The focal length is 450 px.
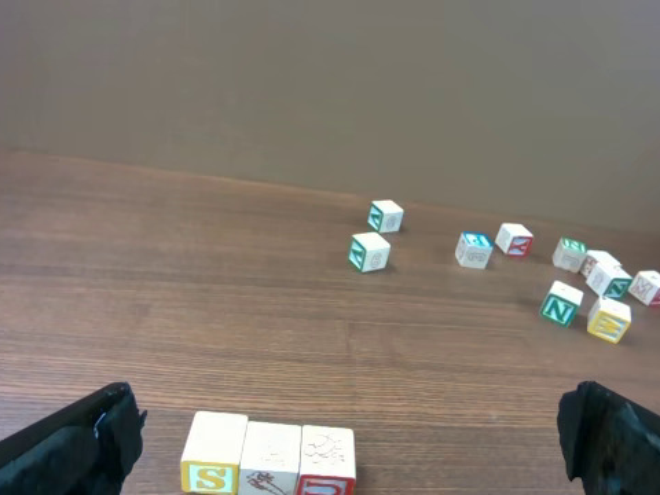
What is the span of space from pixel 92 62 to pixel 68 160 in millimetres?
124

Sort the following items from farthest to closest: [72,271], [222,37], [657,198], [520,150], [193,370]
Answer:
[657,198] → [520,150] → [222,37] → [72,271] → [193,370]

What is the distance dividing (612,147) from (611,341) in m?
0.329

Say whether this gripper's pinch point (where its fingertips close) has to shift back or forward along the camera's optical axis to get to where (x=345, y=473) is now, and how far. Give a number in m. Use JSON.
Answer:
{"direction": "forward", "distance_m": 0.138}

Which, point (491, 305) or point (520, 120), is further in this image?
point (520, 120)

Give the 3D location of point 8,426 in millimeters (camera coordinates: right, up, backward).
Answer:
(-181, -101, -261)

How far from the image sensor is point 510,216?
2.142 ft

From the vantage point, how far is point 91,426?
0.268ft

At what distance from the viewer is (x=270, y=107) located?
56.5 centimetres

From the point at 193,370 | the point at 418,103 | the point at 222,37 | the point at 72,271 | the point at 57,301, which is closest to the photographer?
the point at 193,370

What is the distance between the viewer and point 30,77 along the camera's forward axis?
0.533 meters

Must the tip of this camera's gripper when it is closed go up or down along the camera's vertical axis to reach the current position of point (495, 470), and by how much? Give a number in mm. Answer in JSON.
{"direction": "down", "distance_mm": 111}

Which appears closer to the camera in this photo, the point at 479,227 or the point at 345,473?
the point at 345,473

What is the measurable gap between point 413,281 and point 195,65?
0.357m

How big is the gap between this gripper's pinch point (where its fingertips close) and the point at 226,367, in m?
0.245

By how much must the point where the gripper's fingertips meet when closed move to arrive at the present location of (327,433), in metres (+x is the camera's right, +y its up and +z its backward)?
(-0.006, -0.072, -0.158)

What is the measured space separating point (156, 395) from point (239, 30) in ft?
1.343

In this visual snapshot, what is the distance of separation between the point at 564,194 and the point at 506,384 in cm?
41.3

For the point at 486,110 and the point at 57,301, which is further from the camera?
the point at 486,110

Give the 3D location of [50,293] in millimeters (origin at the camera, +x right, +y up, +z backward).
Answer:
(-218, -36, -360)

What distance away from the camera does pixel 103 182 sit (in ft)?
1.754

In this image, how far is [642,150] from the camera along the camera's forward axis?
61.5 cm

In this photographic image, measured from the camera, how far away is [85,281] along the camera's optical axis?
0.380 meters

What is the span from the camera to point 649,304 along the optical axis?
490mm

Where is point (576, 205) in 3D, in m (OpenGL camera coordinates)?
(0.379, 0.064, -0.660)

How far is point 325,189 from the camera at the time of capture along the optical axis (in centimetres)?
62.3

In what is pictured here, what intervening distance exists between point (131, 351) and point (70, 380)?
0.131 feet
